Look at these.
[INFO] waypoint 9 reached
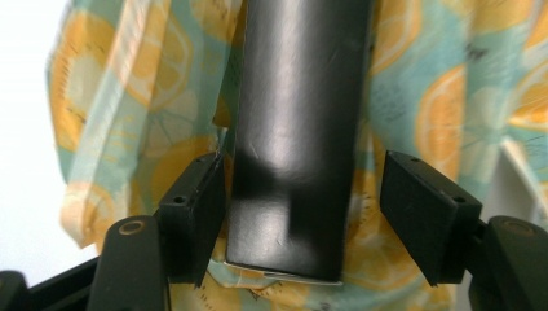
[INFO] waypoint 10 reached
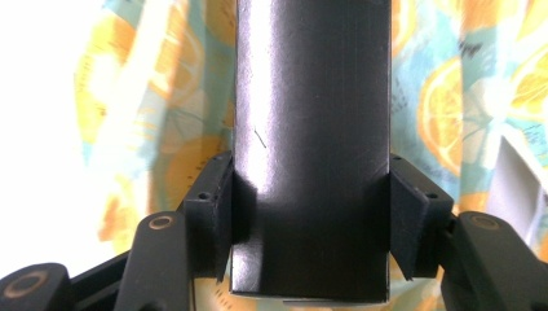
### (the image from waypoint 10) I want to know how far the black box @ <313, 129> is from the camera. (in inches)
about 3.5 inches

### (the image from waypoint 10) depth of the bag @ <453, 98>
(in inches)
about 4.7 inches

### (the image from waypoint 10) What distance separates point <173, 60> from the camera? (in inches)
about 4.1 inches

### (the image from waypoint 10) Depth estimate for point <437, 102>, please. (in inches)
about 4.7 inches

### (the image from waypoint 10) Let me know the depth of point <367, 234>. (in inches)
about 3.3 inches

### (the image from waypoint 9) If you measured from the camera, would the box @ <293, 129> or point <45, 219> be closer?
the box @ <293, 129>

